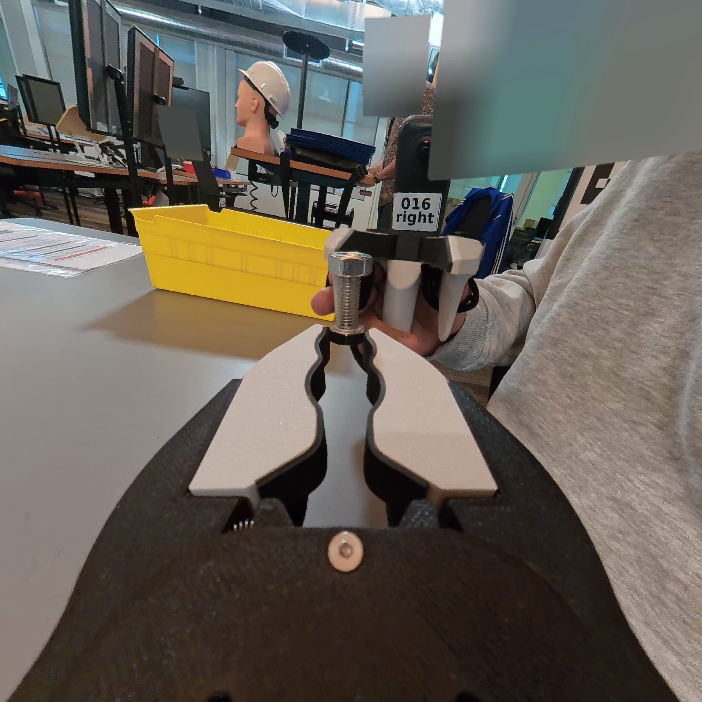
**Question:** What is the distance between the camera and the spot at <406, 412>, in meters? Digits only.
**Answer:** 0.08

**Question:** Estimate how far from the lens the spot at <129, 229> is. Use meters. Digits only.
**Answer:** 2.86

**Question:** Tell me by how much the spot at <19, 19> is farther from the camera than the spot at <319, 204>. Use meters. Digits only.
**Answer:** 2.20

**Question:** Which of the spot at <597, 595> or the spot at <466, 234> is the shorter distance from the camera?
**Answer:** spot at <597, 595>

